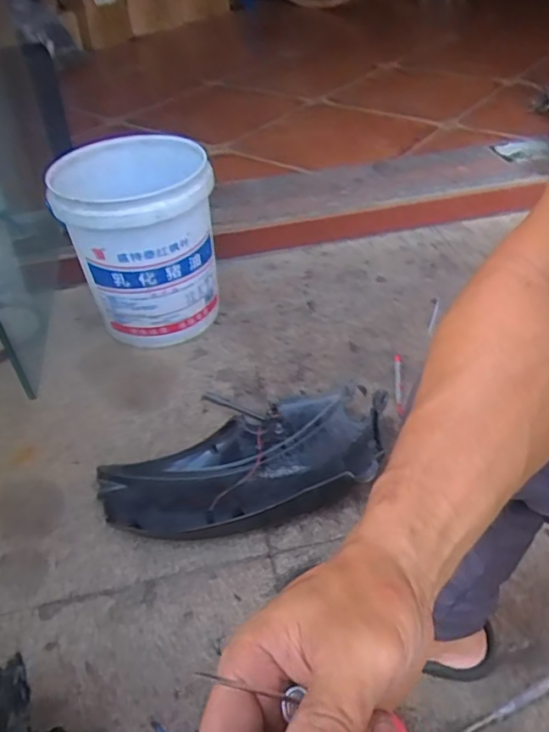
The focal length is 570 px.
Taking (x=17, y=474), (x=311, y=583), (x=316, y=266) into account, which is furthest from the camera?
(x=316, y=266)

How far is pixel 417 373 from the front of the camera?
1.073 metres

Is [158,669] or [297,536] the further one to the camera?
[297,536]

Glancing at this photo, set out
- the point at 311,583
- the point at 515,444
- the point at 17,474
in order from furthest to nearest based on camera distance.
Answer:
the point at 17,474, the point at 515,444, the point at 311,583

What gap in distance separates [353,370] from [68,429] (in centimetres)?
51.5

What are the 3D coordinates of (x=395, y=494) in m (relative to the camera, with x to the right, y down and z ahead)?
(0.057, 0.061, 0.270)

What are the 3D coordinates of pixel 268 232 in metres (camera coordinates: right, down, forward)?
(-0.013, -0.306, 1.307)

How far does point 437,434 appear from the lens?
0.954 ft

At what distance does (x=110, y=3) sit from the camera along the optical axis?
219.7 cm

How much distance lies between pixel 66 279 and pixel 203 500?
670 mm

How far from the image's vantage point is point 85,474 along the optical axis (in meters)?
0.909

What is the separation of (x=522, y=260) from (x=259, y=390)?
0.741 meters

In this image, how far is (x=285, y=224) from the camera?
131.0cm

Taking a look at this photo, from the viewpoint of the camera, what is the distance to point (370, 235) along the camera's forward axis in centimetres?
137.3

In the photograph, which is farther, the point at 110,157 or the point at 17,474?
the point at 110,157

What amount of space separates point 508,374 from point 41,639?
692 mm

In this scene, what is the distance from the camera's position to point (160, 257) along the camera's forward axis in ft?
3.262

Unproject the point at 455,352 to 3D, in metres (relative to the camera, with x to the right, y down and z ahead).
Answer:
(0.101, -0.007, 0.317)

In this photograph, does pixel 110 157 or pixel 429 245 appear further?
pixel 429 245

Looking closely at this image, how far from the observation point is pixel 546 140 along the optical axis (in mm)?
1487

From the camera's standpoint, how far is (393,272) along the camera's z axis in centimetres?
124.0

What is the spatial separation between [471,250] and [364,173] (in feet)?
1.112

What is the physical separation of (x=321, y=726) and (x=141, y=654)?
1.964ft
